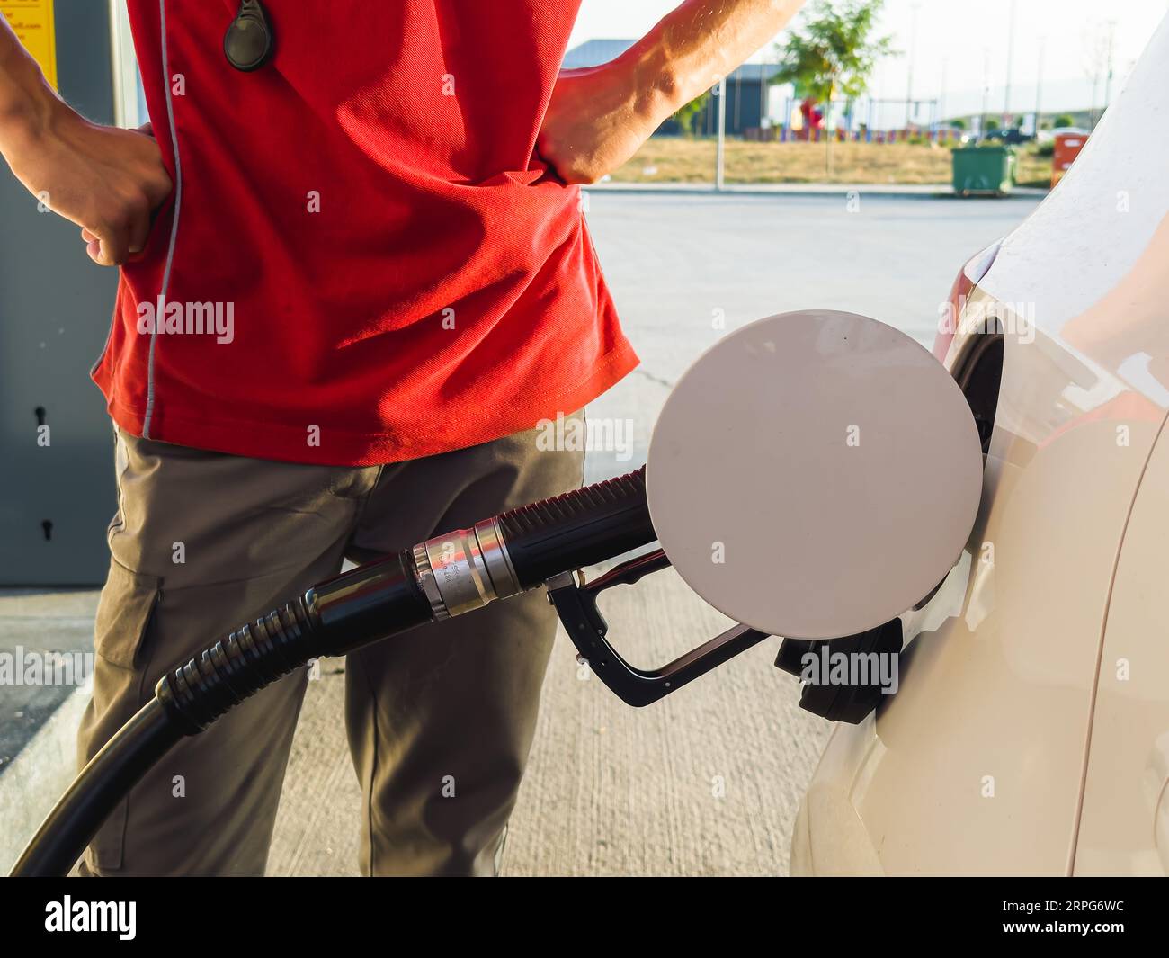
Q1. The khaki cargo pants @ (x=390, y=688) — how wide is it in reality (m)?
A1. Close to 0.355 m.

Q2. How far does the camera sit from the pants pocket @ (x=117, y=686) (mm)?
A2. It's roughly 1420 mm from the lens.

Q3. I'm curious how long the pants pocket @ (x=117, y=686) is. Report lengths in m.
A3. 0.234 m.

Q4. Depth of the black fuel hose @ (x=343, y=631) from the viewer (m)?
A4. Depth: 1.271 m.

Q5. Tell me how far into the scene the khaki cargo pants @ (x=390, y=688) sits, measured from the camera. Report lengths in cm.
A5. It's roughly 151.0 cm from the lens.

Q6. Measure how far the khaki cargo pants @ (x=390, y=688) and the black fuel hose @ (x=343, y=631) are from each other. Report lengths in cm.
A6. 24.9 cm

